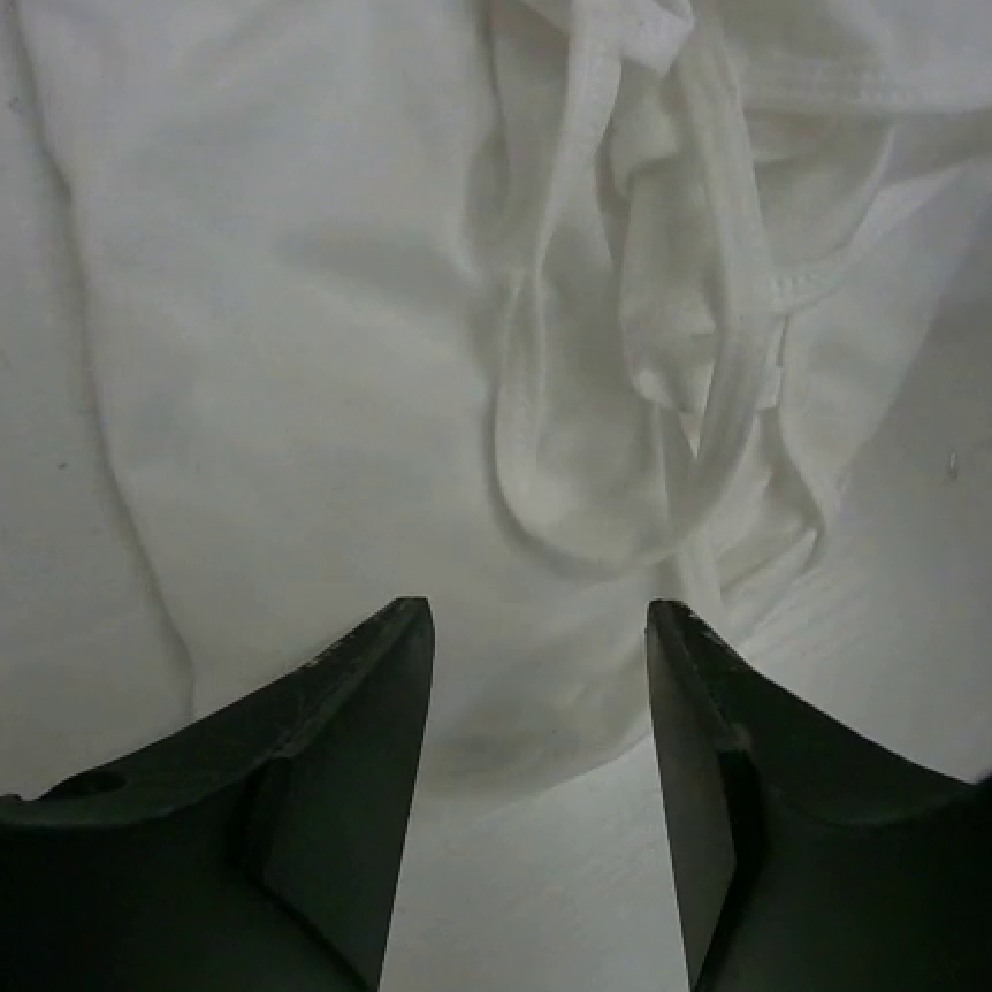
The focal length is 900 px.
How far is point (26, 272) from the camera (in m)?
0.143
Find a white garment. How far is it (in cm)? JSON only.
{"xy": [516, 279], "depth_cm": 17.3}
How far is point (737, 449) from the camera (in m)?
0.170
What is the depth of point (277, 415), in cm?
15.9
